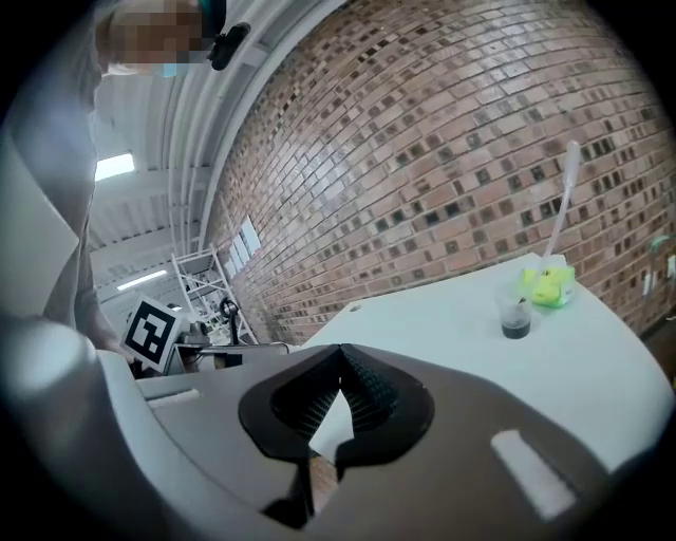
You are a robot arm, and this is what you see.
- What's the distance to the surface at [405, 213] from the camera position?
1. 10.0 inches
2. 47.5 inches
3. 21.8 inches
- 3
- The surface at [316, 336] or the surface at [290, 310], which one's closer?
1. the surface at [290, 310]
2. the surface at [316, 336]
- 2
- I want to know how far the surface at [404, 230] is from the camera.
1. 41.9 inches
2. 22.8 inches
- 2
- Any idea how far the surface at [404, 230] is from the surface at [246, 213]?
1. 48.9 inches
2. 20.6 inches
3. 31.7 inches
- 1
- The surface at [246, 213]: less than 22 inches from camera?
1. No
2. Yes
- 1
